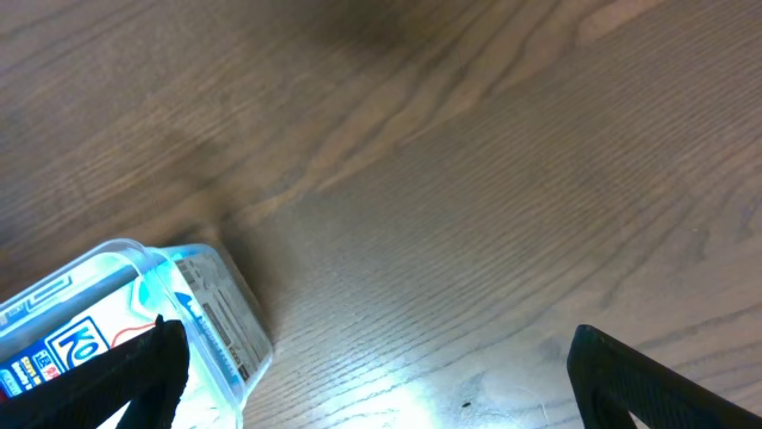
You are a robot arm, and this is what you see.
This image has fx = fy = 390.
<question>How far from the tips of my gripper is the container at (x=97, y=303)? [centimetres] Leave out the unit.</question>
<answer>27.8</answer>
